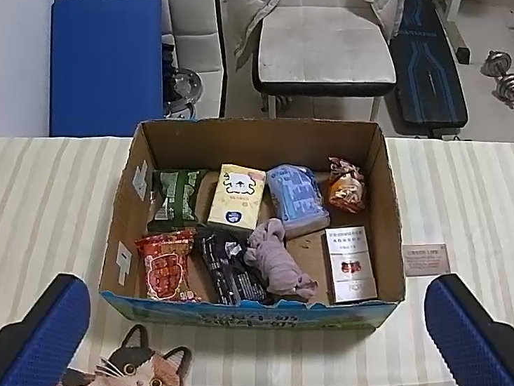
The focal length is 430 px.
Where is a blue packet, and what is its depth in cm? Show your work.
Pixel: (298, 191)
Edges: (284, 164), (310, 233)
Apparent size = √((310 - 284)² + (233 - 164)²) = 74 px
Real size ≈ 10.4 cm
Depth = focal length · real size / apparent size = 430 · 10.4 / 74 = 60.4 cm
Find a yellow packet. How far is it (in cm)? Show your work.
Pixel: (238, 195)
Edges: (214, 192), (261, 202)
Apparent size = √((261 - 214)² + (202 - 192)²) = 48 px
Real size ≈ 6.4 cm
Depth = focal length · real size / apparent size = 430 · 6.4 / 48 = 57.3 cm
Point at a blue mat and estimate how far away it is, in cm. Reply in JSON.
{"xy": [105, 63], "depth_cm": 102.2}
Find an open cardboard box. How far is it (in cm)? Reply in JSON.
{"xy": [382, 168], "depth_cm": 54.9}
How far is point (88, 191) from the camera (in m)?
0.649
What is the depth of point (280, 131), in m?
0.589
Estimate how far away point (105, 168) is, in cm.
67.5
